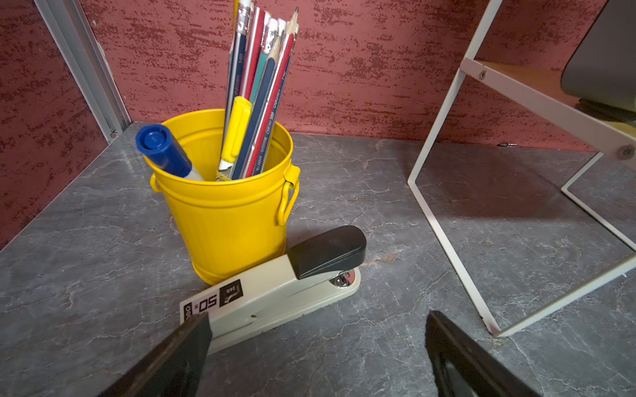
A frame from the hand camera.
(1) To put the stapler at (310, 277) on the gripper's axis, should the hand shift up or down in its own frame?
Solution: Down.
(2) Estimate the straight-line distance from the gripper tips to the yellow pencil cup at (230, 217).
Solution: Approximately 8.2 cm.
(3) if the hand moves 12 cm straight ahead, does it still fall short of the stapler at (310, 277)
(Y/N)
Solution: N
